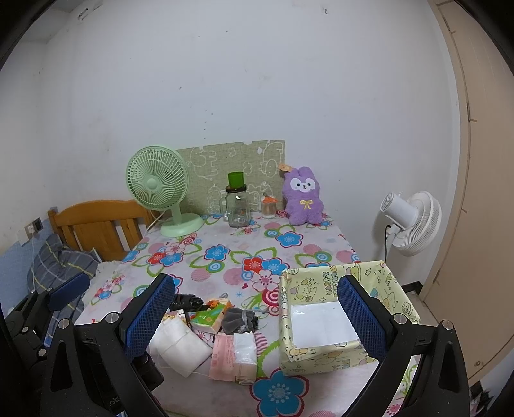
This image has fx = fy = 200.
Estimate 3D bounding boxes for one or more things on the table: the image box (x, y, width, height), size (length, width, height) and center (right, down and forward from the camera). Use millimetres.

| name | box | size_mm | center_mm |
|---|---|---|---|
| pink tissue pack | [209, 333, 48, 52] | [85, 72, 15] | [-35, 235, 241] |

